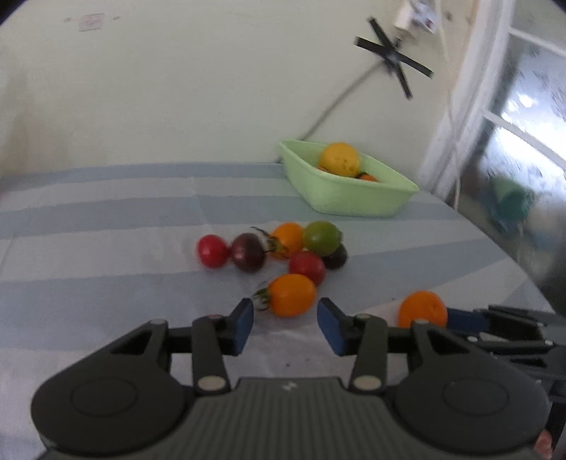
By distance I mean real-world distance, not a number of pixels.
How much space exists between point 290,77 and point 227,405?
426mm

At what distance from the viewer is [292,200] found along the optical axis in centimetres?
32.4

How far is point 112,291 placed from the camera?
0.501ft

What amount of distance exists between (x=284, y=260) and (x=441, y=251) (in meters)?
0.226

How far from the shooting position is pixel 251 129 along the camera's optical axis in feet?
1.283

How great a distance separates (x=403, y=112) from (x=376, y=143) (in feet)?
0.327

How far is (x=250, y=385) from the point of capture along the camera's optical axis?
0.058 meters

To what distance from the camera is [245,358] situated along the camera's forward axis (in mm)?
146

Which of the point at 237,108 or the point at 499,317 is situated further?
the point at 237,108

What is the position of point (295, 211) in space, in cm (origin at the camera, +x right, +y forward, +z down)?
(0.7, 30.1, -3.4)

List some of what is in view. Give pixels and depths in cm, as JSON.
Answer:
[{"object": "green basin", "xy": [348, 196], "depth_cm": 29.8}, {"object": "yellow fruit", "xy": [339, 158], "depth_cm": 37.9}, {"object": "orange tomato", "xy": [292, 294], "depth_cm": 16.1}]

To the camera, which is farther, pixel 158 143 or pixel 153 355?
pixel 158 143

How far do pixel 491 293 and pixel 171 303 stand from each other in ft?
1.172

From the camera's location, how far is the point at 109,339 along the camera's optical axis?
0.411 ft

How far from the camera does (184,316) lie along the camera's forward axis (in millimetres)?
157

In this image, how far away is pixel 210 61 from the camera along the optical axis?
0.960ft

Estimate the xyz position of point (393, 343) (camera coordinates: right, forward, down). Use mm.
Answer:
(38, 86, 37)

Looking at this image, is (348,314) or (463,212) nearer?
(348,314)
